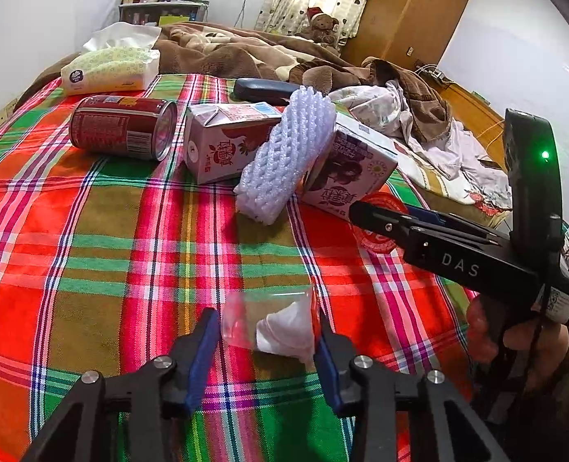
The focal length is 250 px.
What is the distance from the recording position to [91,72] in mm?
209

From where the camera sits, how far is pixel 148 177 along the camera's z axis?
0.543 ft

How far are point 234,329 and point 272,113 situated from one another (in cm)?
15.1

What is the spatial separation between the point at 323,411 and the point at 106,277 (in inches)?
5.31

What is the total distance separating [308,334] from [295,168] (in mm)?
103

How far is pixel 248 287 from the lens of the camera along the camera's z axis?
0.14 m

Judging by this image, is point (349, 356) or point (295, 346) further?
point (295, 346)

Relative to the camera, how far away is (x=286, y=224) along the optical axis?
0.18 m

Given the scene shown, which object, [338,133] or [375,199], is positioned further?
[375,199]

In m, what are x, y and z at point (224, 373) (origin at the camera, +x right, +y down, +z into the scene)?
(-0.028, 0.067, 0.103)

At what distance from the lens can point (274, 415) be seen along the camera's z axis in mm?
97

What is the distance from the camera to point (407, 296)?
17.7 centimetres

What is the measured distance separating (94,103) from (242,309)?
7.52 inches

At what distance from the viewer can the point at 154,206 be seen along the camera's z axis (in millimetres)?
151

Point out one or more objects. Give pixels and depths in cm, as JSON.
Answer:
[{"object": "crumpled white tissue", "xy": [288, 332], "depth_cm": 10.7}, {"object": "red-green-pink plaid cloth", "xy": [62, 248], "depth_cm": 10.7}]

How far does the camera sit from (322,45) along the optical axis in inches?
75.14

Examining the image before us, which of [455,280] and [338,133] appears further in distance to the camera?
[338,133]

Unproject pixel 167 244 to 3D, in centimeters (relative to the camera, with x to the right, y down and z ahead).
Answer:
(-6.8, 0.7, 13.7)
